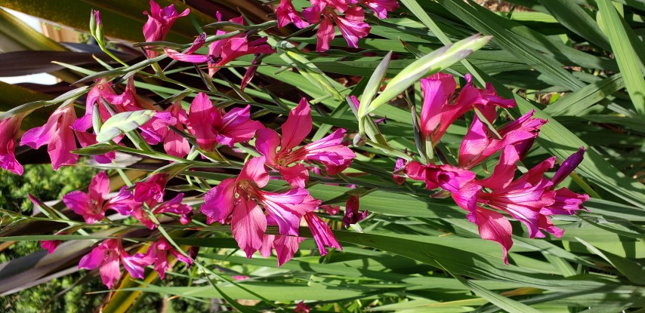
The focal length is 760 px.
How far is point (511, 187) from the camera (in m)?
0.368
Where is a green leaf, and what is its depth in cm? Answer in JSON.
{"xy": [123, 124], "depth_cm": 31.4}
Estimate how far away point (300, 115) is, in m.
0.388
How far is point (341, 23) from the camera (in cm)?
50.9
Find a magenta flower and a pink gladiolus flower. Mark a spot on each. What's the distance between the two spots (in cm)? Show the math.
Magenta flower: pixel (248, 208), depth ≈ 39.0 cm
Pink gladiolus flower: pixel (520, 198), depth ≈ 36.6 cm
Offset across the image ≈ 13.4 cm
Depth offset = 39.0 - 36.6 = 2.4 cm
Distance = √(offset across the image² + depth offset²) = √(13.4² + 2.4²) = 13.6 cm
